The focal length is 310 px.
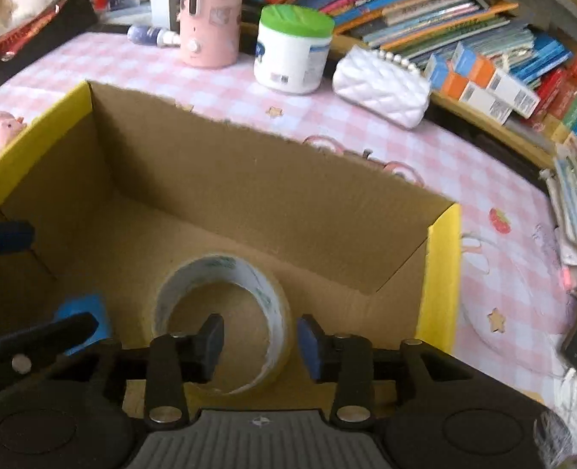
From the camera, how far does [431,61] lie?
1.346 feet

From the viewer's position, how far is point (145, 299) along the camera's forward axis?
0.211 meters

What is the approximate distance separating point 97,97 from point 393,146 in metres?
0.318

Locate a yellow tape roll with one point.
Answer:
(223, 311)

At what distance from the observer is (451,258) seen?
0.131 metres

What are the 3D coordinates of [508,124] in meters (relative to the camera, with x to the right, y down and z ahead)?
(0.357, -0.177, 0.404)

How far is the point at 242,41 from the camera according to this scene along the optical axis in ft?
1.379

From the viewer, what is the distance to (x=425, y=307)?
134 mm

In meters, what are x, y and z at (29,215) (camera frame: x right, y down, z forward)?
(-0.163, -0.014, 0.154)

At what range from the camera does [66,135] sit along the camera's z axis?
0.163m

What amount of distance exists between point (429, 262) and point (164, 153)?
0.169m

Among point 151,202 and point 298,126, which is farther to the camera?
point 298,126

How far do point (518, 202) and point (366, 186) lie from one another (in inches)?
13.95

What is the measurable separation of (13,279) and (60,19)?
57.3cm

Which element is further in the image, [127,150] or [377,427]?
[127,150]

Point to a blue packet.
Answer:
(86, 304)

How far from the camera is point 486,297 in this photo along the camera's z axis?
10.57 inches

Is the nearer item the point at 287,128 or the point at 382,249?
the point at 382,249

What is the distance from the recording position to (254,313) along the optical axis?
0.716 feet
